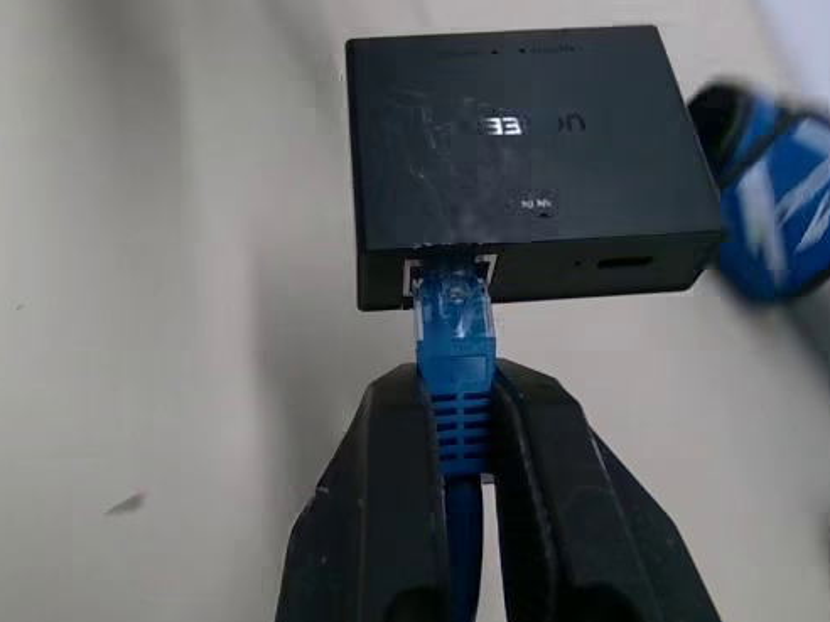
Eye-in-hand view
For the small black box at (540, 154), the width is 2 inches.
Judging by eye, the small black box at (540, 154) is 4 inches from the camera.
